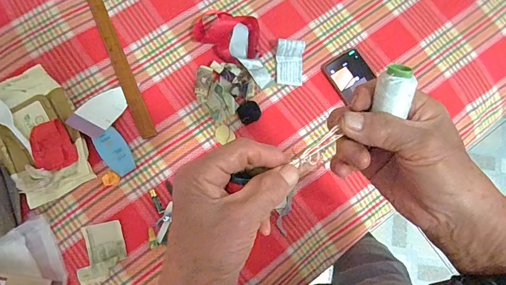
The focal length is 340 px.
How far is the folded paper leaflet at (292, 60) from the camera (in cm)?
60.8
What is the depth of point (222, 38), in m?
0.579
